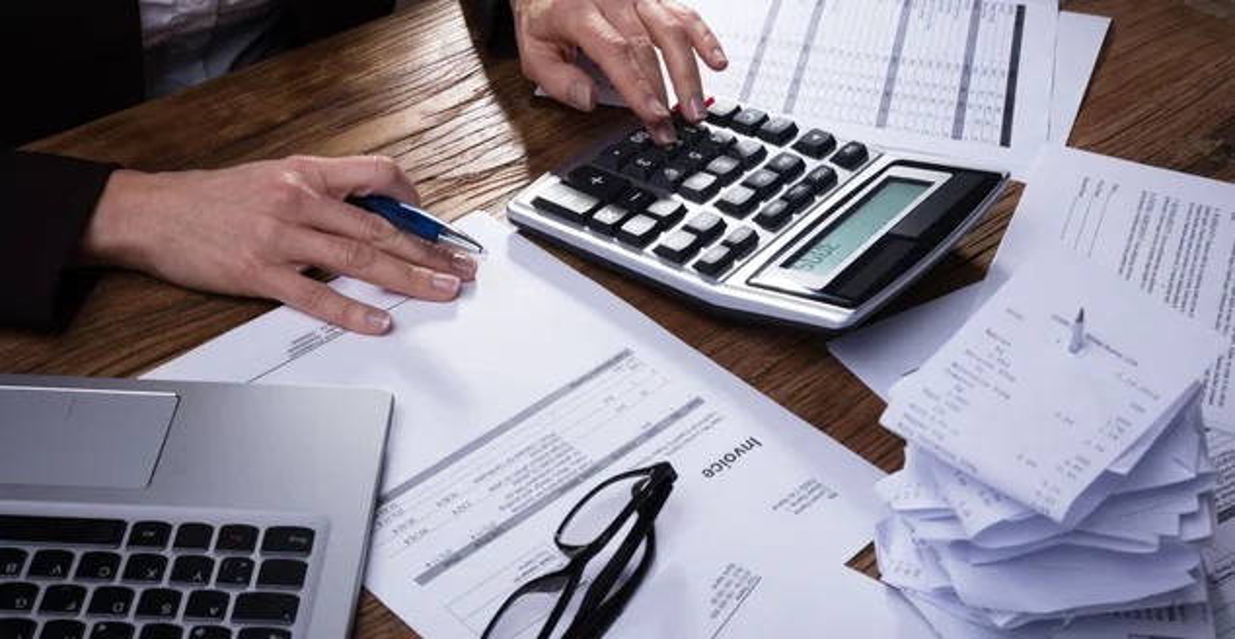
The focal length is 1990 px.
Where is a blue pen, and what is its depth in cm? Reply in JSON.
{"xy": [415, 221], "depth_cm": 81.5}
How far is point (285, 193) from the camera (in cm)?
80.3
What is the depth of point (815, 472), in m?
0.716
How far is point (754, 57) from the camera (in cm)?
92.4
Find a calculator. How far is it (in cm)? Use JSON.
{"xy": [758, 215], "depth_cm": 79.2}
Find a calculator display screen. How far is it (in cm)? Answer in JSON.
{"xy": [860, 226], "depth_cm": 78.3}
